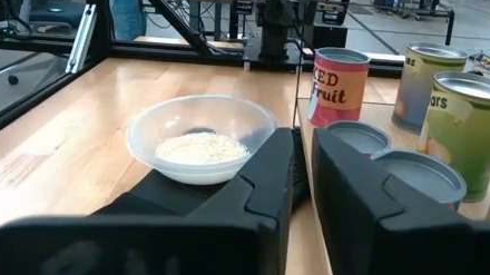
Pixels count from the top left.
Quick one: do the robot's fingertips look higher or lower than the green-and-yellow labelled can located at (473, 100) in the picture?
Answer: Lower
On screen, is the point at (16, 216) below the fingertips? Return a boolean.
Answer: True
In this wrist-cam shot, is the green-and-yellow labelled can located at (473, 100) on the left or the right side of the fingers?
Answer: right
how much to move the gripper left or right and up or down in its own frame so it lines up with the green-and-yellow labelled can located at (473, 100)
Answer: 15.4 cm to the right, 5.5 cm down
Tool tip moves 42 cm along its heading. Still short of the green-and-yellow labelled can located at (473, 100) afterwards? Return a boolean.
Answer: False
